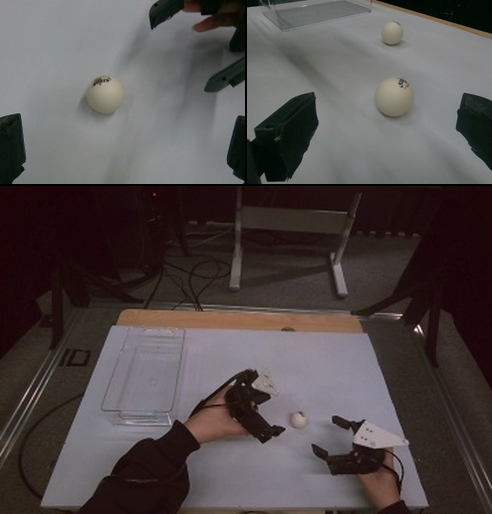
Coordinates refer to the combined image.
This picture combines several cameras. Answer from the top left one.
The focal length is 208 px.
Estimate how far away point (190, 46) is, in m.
0.280
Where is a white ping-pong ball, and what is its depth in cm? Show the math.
Location: (105, 94)
Edge pixels: (86, 95), (124, 95)
Apparent size = 124 - 86 = 38 px
Actual size ≈ 3.9 cm
Distance from the camera = focal length × actual size / apparent size = 208 × 3.9 / 38 = 21.3 cm
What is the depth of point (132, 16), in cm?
30.2
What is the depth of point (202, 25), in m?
0.238
